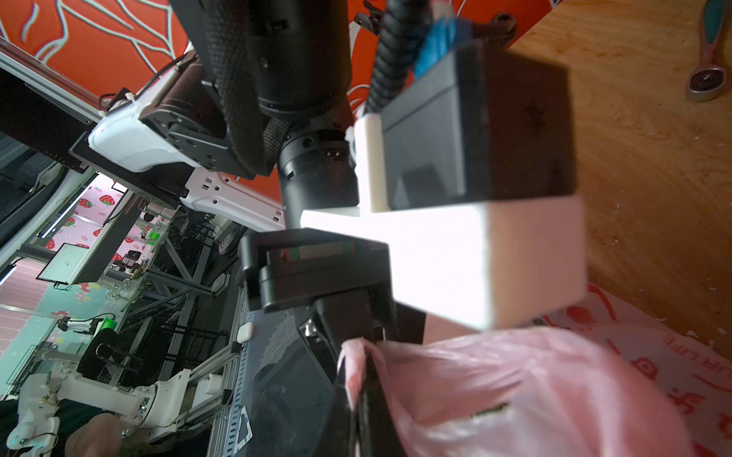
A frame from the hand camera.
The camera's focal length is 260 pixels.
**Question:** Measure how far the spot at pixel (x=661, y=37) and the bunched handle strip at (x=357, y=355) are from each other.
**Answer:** 21.7 inches

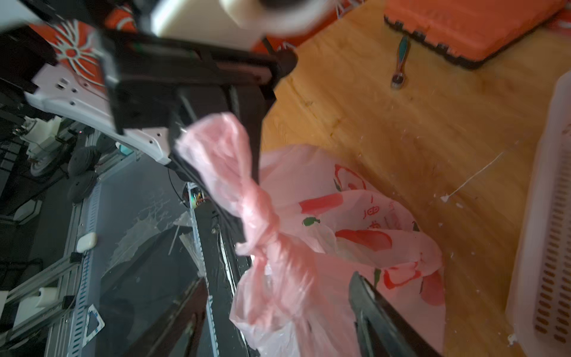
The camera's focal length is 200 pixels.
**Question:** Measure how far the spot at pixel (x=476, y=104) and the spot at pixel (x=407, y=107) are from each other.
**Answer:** 4.5 inches

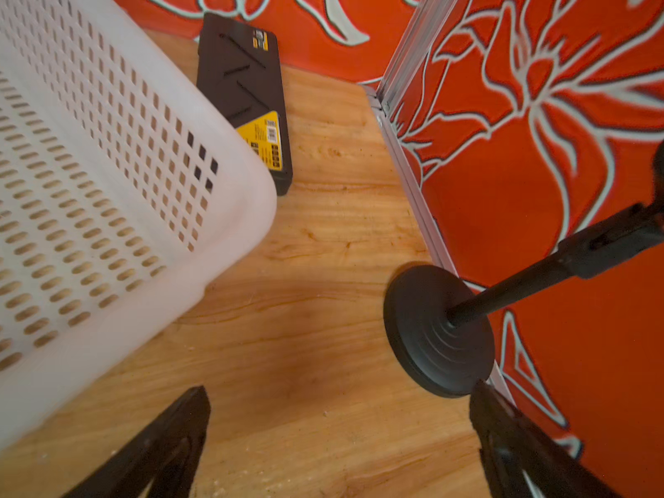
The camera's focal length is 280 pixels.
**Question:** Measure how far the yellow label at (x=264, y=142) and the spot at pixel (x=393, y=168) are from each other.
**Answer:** 7.1 inches

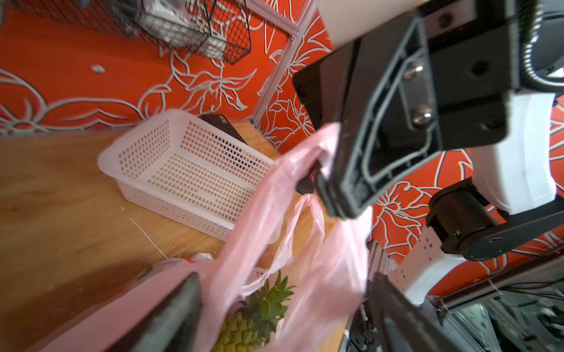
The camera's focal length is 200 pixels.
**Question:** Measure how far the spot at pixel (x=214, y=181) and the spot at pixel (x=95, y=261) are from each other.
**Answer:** 11.1 inches

